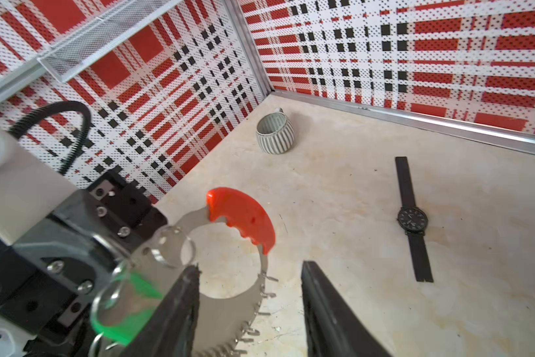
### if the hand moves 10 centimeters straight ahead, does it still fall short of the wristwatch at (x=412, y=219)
yes

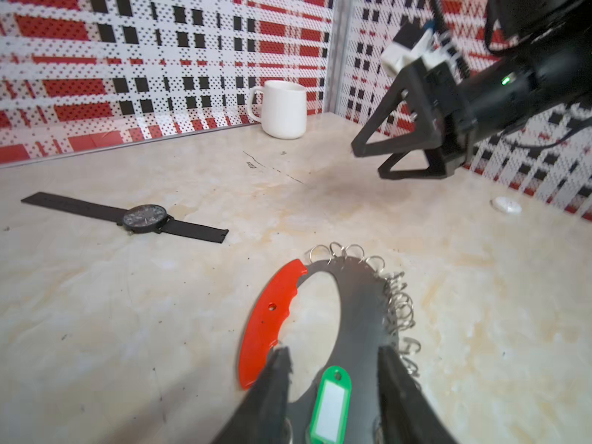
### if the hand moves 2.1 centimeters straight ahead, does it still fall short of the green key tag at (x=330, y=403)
yes

